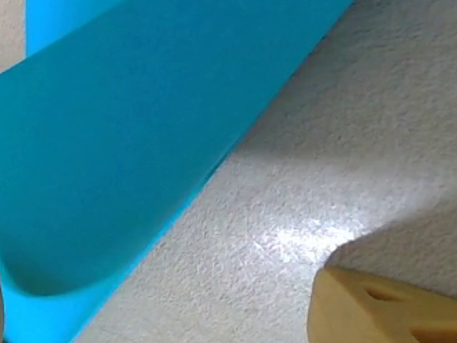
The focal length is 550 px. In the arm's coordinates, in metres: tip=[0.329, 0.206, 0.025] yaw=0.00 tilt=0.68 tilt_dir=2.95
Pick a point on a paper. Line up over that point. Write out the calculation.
Paper: at (174, 83)
Where the gripper would land: (211, 246)
Gap right in the picture: about 0.003 m
Gap up in the picture: about 0.037 m
Picture right, in the arm's axes = (cos(yaw), sin(yaw)) = (cos(0.00), sin(0.00)) = (1.000, 0.000)
Picture up, in the arm's axes = (-sin(yaw), cos(yaw)) = (0.000, 1.000)
Move = gap right * picture right + gap up * picture up = 0.003 * (1.000, 0.000) + 0.037 * (0.000, 1.000) = (0.003, 0.037) m
New position = tip + move = (0.329, 0.206) + (0.003, 0.037) = (0.332, 0.243) m
Distance to move = sqrt(0.003^2 + 0.037^2) = 0.037 m
Already lined up (within 0.02 m)? 0.037 >= 0.02, so no
